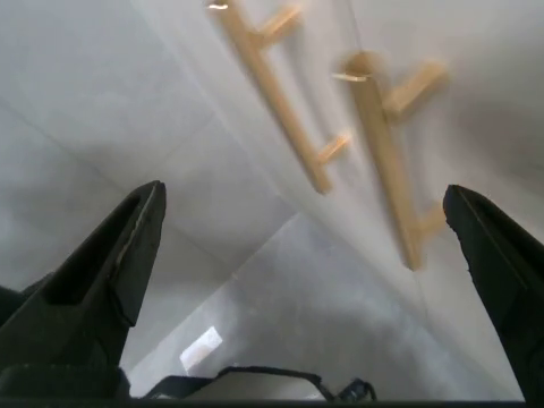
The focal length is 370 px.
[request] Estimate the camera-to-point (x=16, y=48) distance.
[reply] Approximately 43.9 cm.
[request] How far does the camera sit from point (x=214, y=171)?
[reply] Close to 68.8 cm.
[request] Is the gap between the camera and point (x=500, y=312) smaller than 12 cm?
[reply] Yes.
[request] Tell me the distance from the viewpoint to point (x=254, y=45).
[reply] The depth is 17.2 cm.
